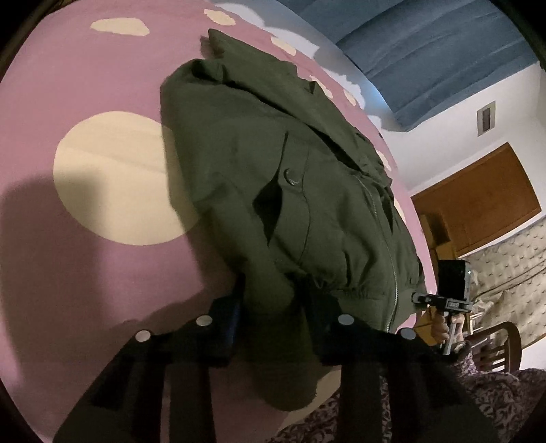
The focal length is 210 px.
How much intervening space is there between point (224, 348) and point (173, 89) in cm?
18.5

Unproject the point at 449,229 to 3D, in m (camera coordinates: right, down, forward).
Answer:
(1.789, 0.033, 1.578)

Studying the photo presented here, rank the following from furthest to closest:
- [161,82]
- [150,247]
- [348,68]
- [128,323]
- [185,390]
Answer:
[348,68] > [161,82] > [150,247] > [128,323] > [185,390]

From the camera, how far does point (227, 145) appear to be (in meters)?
0.125

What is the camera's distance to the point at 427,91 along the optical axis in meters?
0.743

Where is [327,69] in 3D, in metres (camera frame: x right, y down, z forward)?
(0.265, -0.793, 0.805)

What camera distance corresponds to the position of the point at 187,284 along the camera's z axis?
106 millimetres

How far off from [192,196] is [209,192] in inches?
0.40

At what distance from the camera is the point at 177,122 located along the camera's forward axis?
4.73 inches

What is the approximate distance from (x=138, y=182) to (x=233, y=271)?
8.2cm

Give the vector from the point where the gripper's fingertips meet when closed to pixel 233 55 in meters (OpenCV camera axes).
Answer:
(-0.052, -0.252, 0.063)

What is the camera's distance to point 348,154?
302mm

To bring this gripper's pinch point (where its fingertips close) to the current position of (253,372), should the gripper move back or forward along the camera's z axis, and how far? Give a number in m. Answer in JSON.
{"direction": "back", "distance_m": 0.025}

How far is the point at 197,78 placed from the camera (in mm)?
157

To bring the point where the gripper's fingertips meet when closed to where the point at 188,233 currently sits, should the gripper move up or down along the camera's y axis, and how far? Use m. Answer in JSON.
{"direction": "up", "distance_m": 0.030}

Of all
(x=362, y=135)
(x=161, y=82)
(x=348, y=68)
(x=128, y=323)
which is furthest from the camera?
(x=348, y=68)

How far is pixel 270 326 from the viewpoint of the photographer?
107 mm

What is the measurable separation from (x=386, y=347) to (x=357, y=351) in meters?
0.015

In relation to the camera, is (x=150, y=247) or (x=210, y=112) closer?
(x=150, y=247)

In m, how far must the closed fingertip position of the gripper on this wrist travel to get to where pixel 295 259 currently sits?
0.020

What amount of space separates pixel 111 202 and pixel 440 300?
0.447 meters

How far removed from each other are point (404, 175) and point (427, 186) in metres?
0.553

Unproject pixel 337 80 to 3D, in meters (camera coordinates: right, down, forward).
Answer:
(0.331, -0.774, 0.869)

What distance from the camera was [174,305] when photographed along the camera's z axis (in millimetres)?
96

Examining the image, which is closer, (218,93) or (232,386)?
(232,386)

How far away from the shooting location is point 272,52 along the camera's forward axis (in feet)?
1.351

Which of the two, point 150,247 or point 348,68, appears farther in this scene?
point 348,68
